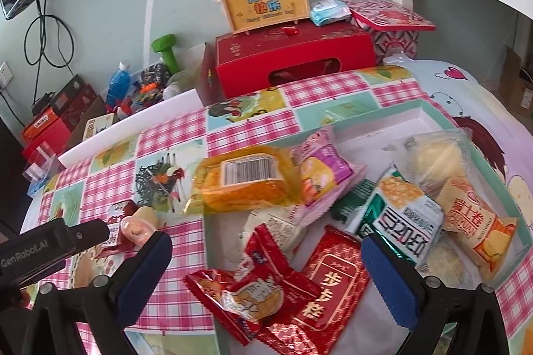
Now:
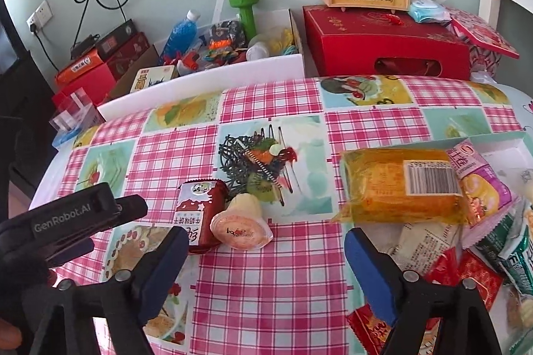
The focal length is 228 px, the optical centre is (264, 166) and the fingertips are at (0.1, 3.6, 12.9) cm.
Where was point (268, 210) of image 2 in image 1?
[164, 217]
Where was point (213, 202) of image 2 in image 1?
[125, 215]
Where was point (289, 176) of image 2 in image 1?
[178, 190]
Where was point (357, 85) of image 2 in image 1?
[237, 105]
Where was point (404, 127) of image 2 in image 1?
[273, 131]
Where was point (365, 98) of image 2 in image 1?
[241, 114]
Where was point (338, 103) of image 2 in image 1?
[218, 124]
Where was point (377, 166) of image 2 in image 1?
[200, 169]
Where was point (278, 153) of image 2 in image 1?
[172, 174]
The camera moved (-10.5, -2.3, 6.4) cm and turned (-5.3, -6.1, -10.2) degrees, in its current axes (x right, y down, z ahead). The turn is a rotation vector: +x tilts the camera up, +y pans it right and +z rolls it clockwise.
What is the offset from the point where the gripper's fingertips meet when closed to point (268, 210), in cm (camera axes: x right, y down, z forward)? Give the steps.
In image 1: (164, 217)
Lens distortion: too large to triangulate
Depth ≈ 20.5 cm
Right of the camera = (x - centre x) * depth / focal length = (268 - 264) * 20.5 / 228 = 0.4 cm
Down from the camera = (y - centre y) * depth / focal length = (210 - 166) * 20.5 / 228 = 4.0 cm
From the fingertips = (right, down, depth) - fingertips = (0.4, 4.0, 20.5) - (0.1, 3.6, 12.9) = (0.3, 0.4, 7.6) cm
Would the fingertips close on that exact spot? no
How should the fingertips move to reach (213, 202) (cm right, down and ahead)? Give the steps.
In image 1: (125, 215)
Lens distortion: too large to triangulate
Depth ≈ 19.0 cm
Right of the camera ≈ -4.4 cm
Down from the camera ≈ 3.1 cm
From the fingertips = (right, down, depth) - fingertips = (-4.4, 3.1, 19.0) - (0.1, 3.6, 12.9) = (-4.5, -0.5, 6.1) cm
Would the fingertips close on that exact spot? no
